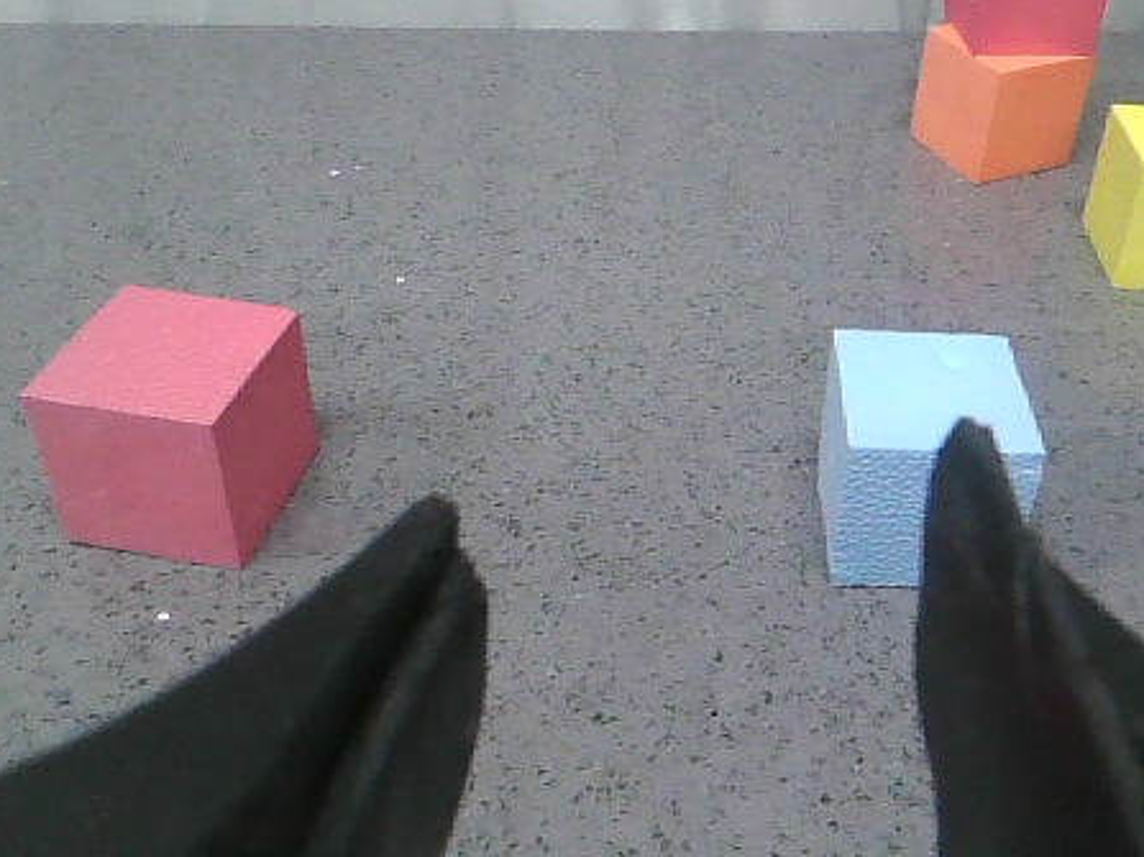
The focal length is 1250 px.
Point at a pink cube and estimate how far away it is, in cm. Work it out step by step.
Location: (170, 415)
Endpoints: (23, 402), (316, 447)
Size in the image = sqrt((316 - 23)^2 + (447 - 402)^2) = 296 px
True size: about 9.4 cm
Depth = focal length * true size / size in the image = 1250 * 9.4 / 296 = 39.7 cm
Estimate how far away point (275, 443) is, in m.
0.410
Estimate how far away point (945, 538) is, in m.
0.114
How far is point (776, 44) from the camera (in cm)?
76.9
